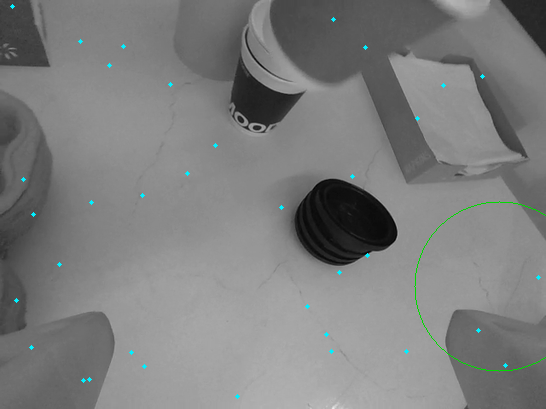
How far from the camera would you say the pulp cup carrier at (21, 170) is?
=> 218 mm
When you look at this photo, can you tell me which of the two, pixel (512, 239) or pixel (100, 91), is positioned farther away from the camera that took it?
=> pixel (512, 239)
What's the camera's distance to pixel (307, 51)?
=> 184 mm
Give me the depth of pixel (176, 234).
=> 326 mm
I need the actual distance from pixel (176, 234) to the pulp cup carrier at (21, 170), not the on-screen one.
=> 139 mm
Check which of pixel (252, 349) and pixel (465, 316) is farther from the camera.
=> pixel (252, 349)
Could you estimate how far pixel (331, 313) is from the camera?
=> 351 mm
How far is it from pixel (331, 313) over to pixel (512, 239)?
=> 348 mm
